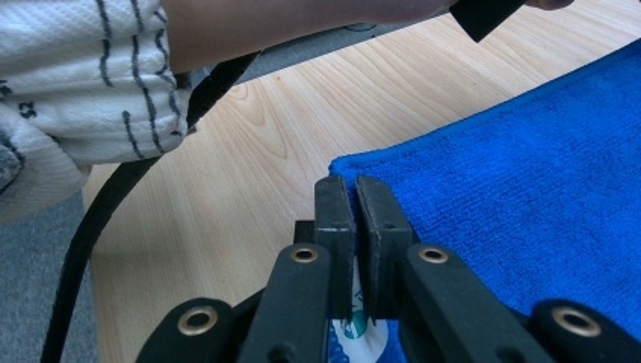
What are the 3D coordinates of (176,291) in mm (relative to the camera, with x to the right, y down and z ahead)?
(-75, 57, 170)

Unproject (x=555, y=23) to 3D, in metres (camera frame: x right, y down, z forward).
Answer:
(0.230, -0.154, 0.318)

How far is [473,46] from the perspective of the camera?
0.300 meters

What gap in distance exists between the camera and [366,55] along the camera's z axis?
0.980 ft

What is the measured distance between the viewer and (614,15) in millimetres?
320

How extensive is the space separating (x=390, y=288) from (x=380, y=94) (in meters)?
0.213

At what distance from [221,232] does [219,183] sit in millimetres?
37

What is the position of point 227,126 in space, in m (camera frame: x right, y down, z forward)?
(-0.070, -0.042, 0.248)

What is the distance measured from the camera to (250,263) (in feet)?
0.583

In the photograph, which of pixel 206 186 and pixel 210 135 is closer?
pixel 206 186

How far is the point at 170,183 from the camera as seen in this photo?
216 millimetres

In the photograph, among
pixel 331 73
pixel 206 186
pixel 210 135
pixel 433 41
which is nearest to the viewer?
pixel 206 186

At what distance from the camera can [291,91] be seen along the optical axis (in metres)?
0.271

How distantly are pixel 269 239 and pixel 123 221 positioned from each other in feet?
0.305

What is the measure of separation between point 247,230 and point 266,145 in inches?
2.70

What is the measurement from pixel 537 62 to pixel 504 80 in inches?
1.71

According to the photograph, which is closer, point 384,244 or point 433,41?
point 384,244

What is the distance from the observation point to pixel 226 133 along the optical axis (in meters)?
0.244

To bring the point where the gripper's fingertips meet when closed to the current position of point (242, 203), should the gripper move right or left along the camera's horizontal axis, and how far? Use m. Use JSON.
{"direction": "left", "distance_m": 0.056}

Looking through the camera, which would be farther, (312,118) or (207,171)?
(312,118)

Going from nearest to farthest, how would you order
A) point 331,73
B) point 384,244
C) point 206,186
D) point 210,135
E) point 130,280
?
point 384,244
point 130,280
point 206,186
point 210,135
point 331,73

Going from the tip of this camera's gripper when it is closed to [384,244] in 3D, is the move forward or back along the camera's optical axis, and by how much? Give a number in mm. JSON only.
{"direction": "back", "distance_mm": 40}

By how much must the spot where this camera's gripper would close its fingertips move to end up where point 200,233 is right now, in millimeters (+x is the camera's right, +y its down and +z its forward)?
(-78, 24, 79)

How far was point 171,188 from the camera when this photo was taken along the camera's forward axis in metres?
0.213

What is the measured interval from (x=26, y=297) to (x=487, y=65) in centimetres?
108.8

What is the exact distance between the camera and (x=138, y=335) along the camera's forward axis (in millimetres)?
157

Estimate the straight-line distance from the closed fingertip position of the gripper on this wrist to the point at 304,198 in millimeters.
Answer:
91
